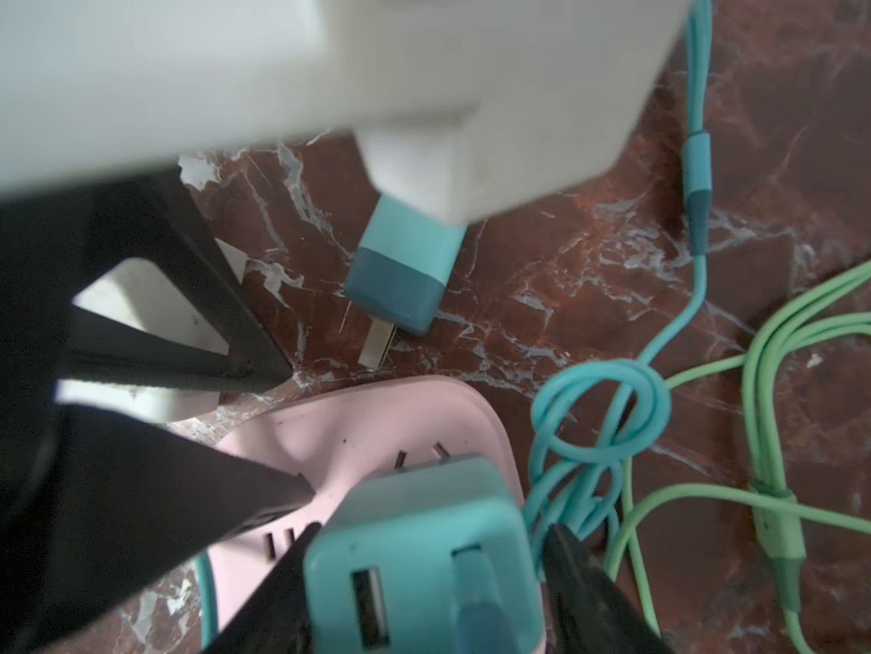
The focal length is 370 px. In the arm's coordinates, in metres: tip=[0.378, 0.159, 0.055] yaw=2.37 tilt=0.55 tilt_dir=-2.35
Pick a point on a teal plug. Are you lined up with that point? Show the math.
Teal plug: at (417, 566)
Where the gripper would land: (426, 540)
Error right in the picture ≈ -0.001 m
Error up in the picture ≈ 0.007 m, ignoring height (the point only appears below the landing spot because of the viewpoint)
Picture right, in the arm's axes = (cos(yaw), sin(yaw)) = (cos(2.37), sin(2.37)) = (-0.717, 0.697)
Picture up, in the arm's axes = (-sin(yaw), cos(yaw)) = (-0.697, -0.717)
Move = error right × picture right + error up × picture up = -0.001 × (-0.717, 0.697) + 0.007 × (-0.697, -0.717) = (-0.004, -0.006) m
New position = tip + move = (0.378, 0.159) + (-0.004, -0.006) = (0.374, 0.153) m
Distance to move = √((-0.004)² + (-0.006)²) = 0.007 m
Lined up (within 0.02 m)? 0.007 < 0.02, so yes
